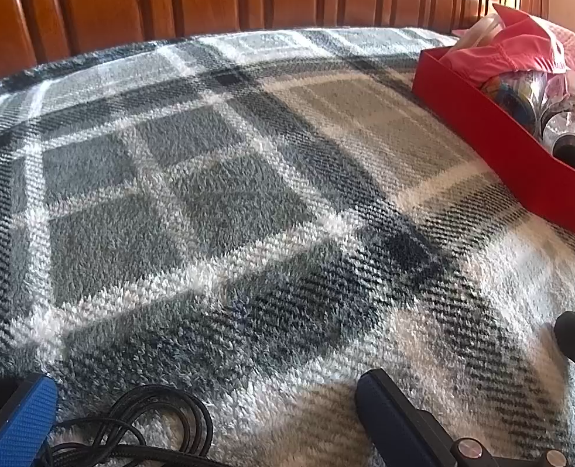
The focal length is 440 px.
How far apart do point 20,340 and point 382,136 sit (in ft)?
0.60

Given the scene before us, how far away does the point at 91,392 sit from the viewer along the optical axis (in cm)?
10.9

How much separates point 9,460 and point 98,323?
0.206ft

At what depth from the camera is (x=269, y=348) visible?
12.7 centimetres

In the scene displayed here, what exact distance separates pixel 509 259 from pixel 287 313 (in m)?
0.09

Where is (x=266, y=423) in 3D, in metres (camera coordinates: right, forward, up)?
(-0.005, 0.111, -0.052)

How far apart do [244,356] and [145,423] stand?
0.115ft

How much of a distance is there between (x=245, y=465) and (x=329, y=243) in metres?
0.08

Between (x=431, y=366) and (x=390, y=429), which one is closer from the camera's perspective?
(x=390, y=429)

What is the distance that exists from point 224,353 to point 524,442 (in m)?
0.10

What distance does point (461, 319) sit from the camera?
0.14m

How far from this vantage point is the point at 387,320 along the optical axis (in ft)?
0.45

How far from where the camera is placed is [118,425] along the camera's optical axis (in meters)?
0.10

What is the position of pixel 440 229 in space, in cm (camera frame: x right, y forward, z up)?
(6.1, 16.7, 0.3)

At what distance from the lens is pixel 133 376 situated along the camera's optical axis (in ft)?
0.38

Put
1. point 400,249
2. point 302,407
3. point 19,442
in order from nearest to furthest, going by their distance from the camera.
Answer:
point 19,442
point 302,407
point 400,249

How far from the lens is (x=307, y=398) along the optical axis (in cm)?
11.8

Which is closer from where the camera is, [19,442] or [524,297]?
[19,442]

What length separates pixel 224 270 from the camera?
0.15 metres

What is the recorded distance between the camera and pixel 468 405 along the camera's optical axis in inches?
4.70

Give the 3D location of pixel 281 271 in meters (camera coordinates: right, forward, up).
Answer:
(-0.002, 0.147, -0.013)

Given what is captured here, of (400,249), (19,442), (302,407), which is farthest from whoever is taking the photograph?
(400,249)
